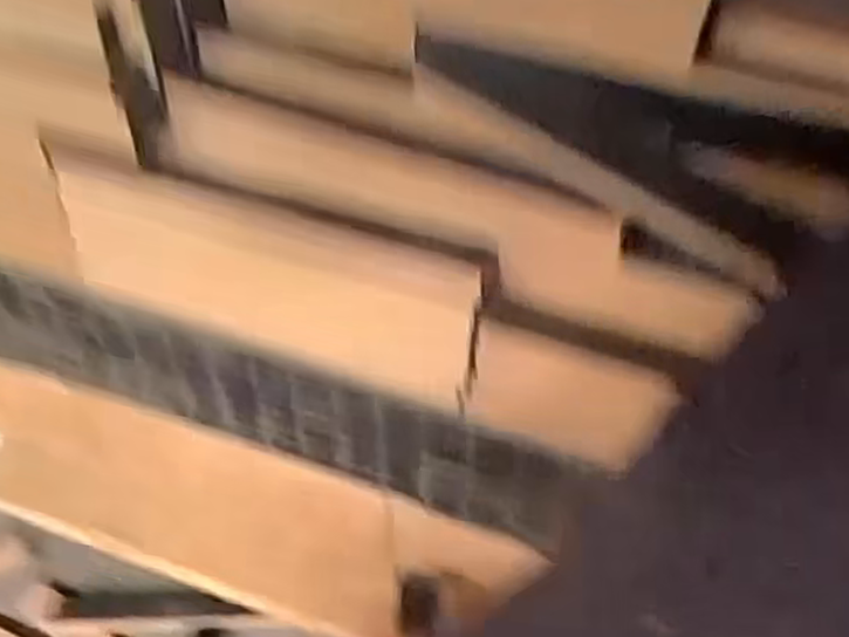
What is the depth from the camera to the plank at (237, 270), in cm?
34.6
